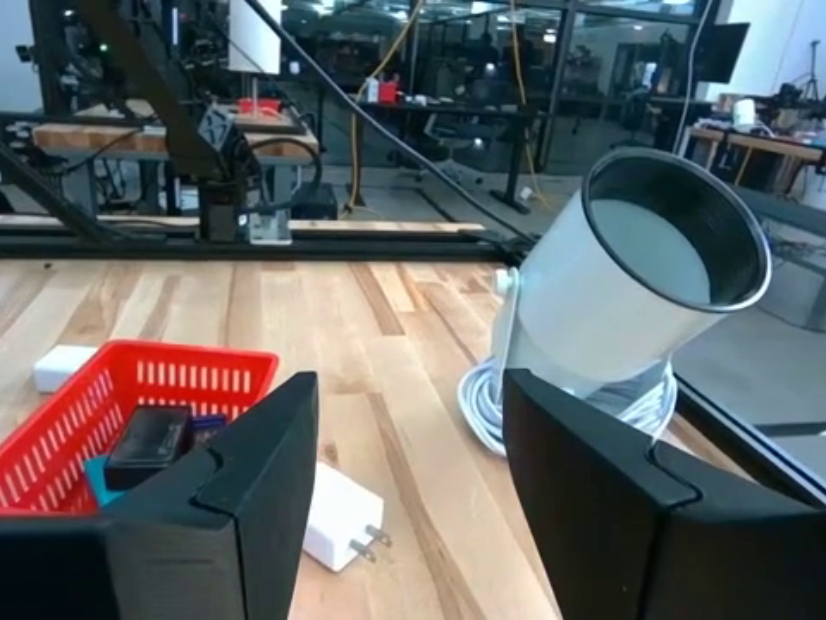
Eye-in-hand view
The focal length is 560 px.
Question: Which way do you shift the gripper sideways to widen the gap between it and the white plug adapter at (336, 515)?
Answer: Right.

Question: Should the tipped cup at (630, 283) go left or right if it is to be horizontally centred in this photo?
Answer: Left.

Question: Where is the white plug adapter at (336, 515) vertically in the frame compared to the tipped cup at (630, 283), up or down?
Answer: Down.

